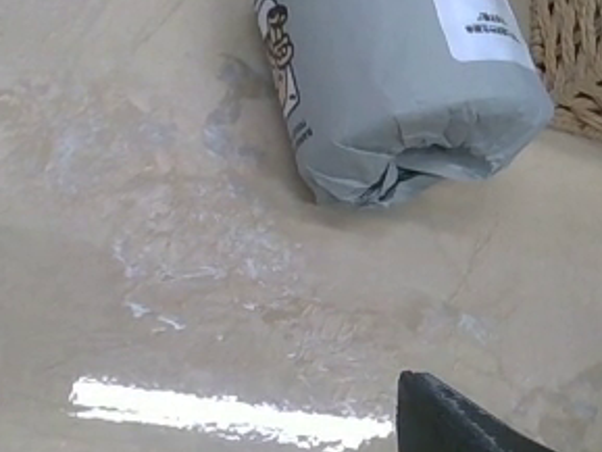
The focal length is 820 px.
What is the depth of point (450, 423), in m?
0.114
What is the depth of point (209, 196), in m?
0.395
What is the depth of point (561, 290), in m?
0.440
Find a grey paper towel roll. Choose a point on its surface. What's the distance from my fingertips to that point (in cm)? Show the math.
Where the fingertips would meet: pixel (189, 388), depth ≈ 14.8 cm
Grey paper towel roll: pixel (409, 82), depth ≈ 32.9 cm
Forward = object depth - fingertip depth = 32.9 - 14.8 = 18.1 cm
Right of the fingertips ≈ 7.9 cm
Down from the fingertips ≈ -9.4 cm
Straight-line distance = sqrt(forward^2 + right^2 + down^2) = sqrt(18.1^2 + 7.9^2 + (-9.4)^2) = 21.9 cm
